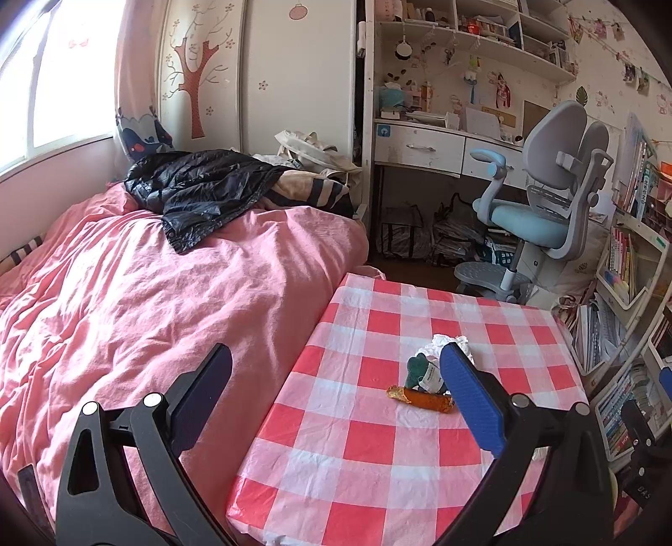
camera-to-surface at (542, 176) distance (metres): 0.542
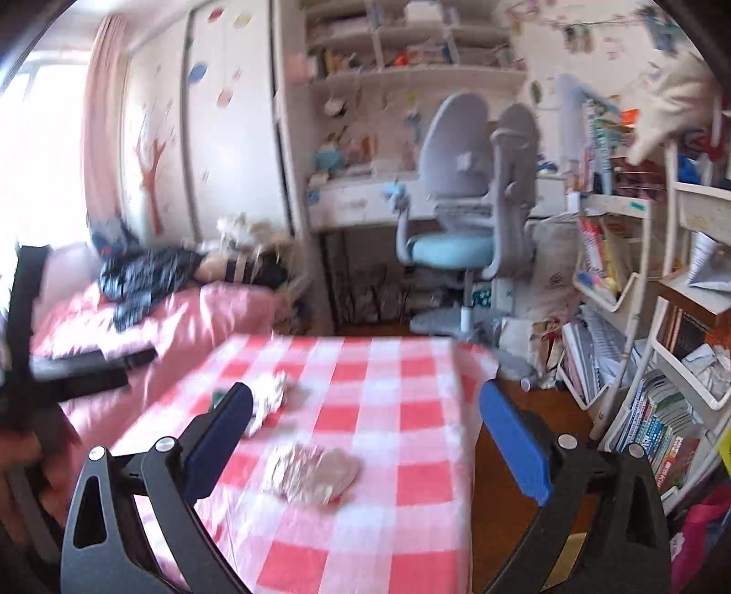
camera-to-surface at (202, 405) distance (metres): 0.395
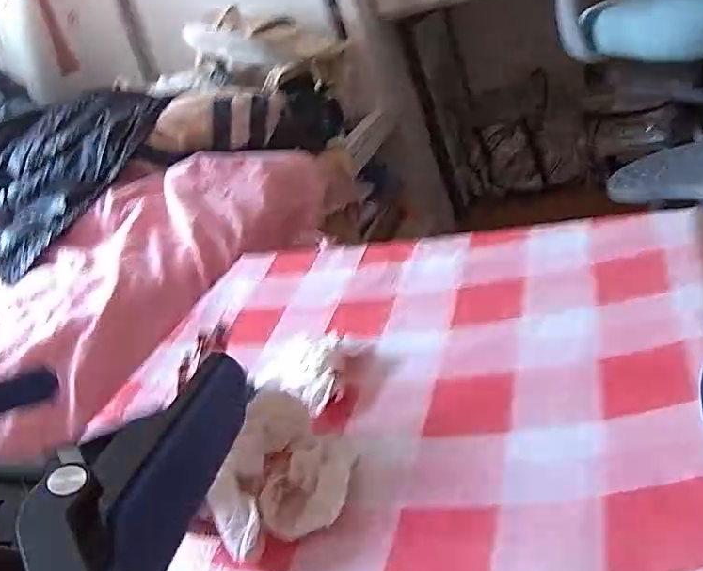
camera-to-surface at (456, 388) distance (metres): 0.386
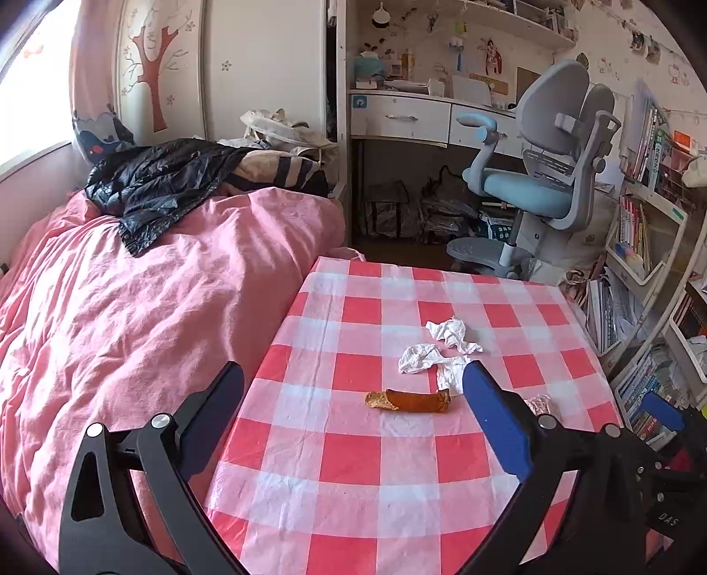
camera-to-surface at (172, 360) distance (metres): 0.254
